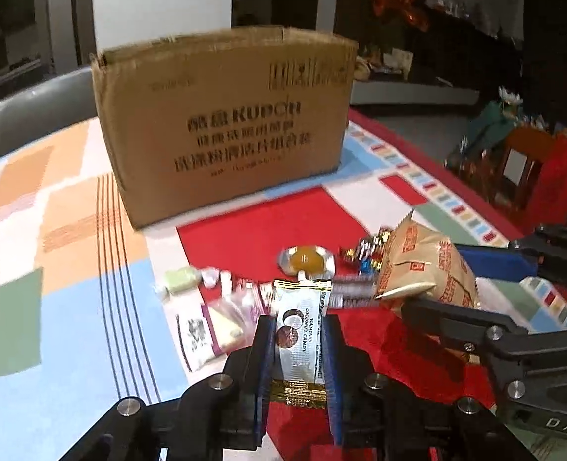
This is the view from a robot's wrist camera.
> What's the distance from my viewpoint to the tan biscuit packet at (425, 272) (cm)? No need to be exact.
approximately 12 cm
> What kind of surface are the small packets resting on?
They are resting on a flat surface with a multicoloured pattern of blocks and stripes.
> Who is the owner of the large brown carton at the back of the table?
The photo does not show who owns the carton, so this cannot be determined.
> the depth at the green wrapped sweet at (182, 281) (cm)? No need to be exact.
approximately 22 cm
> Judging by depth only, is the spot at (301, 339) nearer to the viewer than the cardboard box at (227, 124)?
yes
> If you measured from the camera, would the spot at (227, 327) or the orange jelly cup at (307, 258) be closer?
the spot at (227, 327)
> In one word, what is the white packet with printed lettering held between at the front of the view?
Jaws
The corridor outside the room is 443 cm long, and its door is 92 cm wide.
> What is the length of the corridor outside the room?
The corridor outside the room is 443 cm long.
